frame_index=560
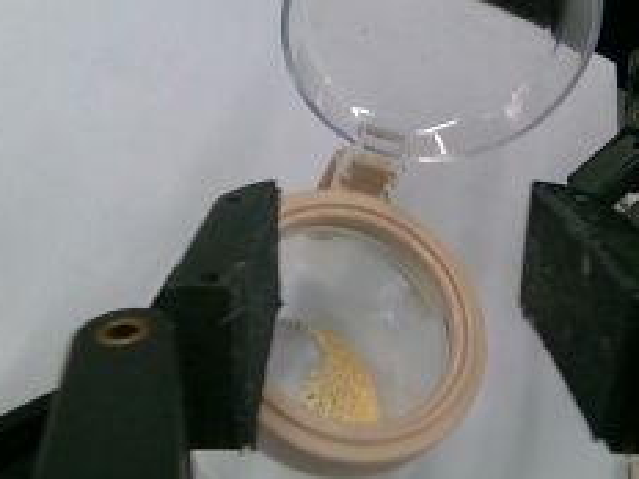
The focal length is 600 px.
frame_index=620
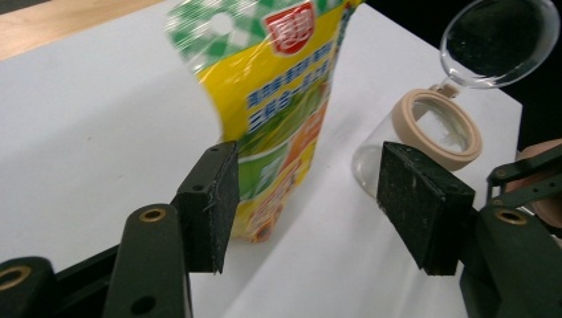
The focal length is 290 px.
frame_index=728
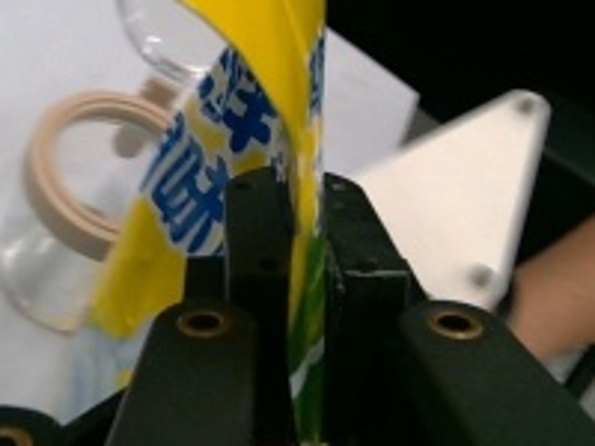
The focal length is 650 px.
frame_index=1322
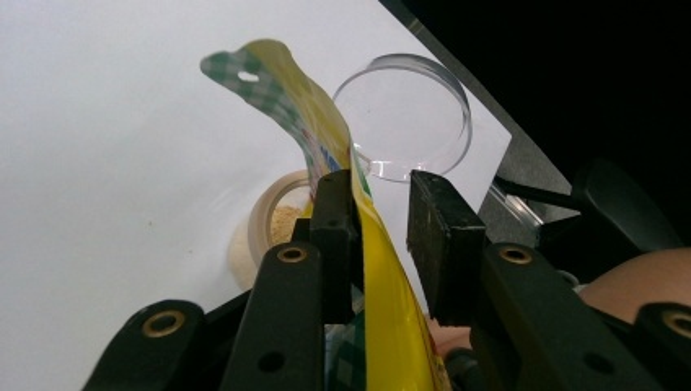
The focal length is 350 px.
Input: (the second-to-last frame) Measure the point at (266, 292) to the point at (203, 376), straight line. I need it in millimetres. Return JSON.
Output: {"value_mm": 19}
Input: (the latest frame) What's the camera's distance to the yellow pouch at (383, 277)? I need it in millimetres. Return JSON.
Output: {"value_mm": 81}
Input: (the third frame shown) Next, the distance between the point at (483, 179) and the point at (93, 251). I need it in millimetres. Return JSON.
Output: {"value_mm": 145}
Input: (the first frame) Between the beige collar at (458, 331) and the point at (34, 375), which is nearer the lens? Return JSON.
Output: {"value": "beige collar at (458, 331)"}
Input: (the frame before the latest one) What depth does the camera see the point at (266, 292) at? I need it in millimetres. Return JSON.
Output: {"value_mm": 82}
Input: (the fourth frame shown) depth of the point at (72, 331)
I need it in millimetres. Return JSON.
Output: {"value_mm": 221}
